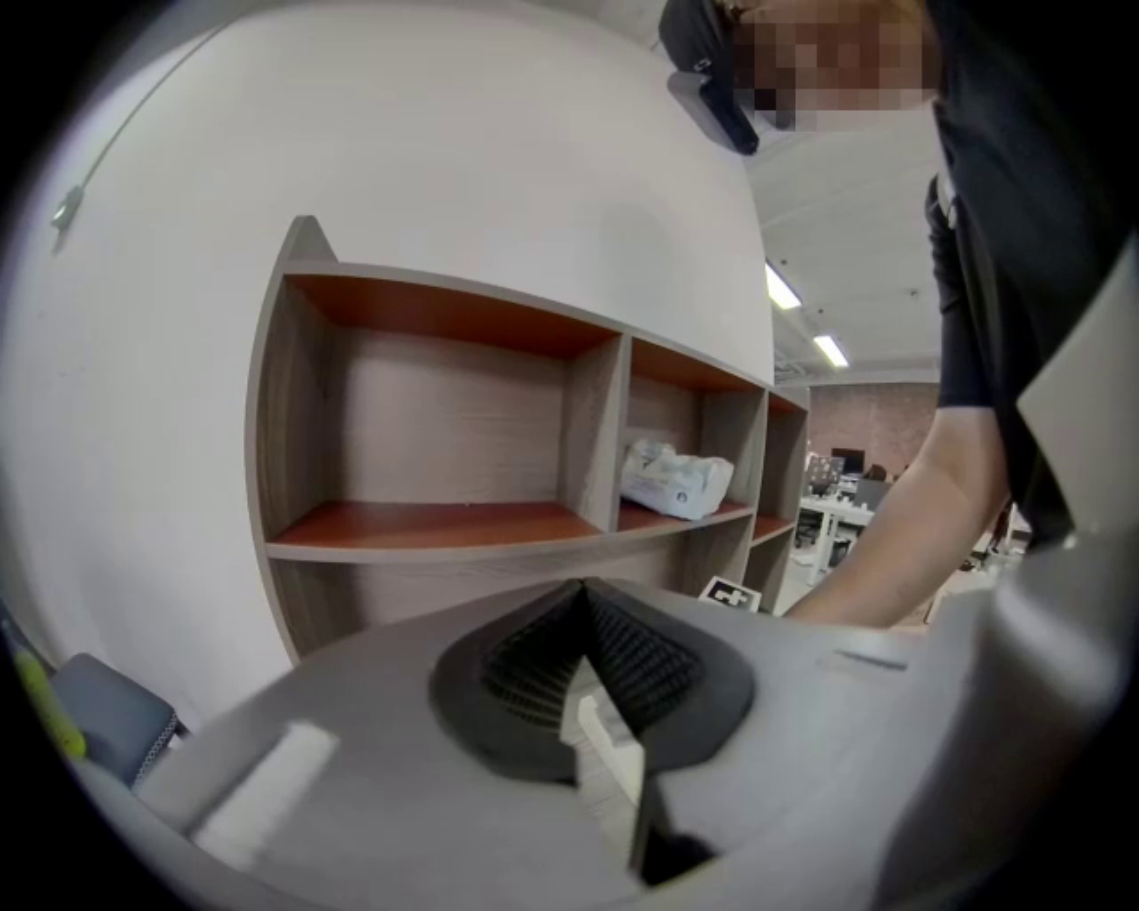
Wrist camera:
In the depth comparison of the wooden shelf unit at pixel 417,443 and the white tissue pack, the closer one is the wooden shelf unit.
